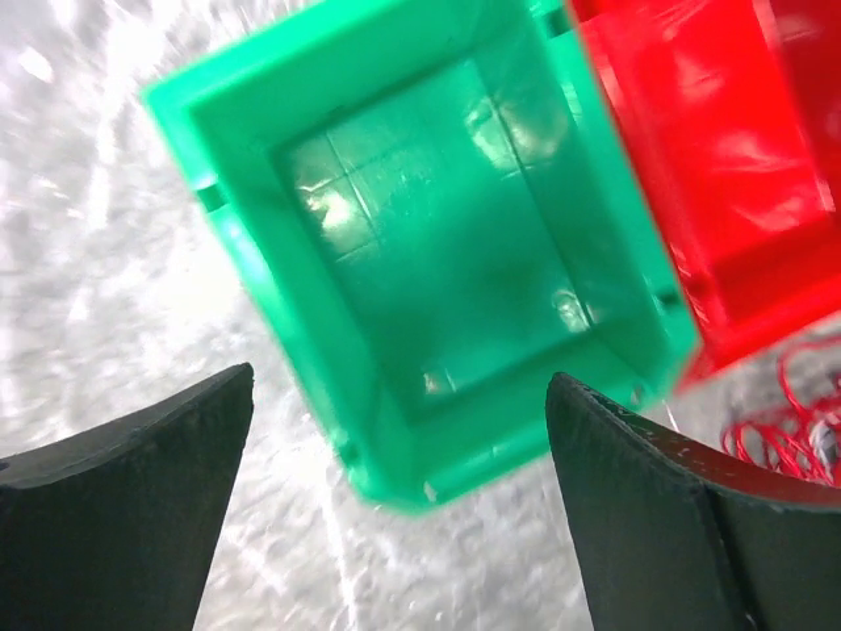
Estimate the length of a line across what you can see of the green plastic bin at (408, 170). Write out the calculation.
True span ≈ 11.8 cm
Opposite edges: (264, 312), (616, 136)
Span in the image = sqrt((616 - 264)^2 + (312 - 136)^2) = 394 px
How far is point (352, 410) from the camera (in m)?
0.172
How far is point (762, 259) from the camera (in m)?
0.232
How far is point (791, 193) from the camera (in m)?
0.231
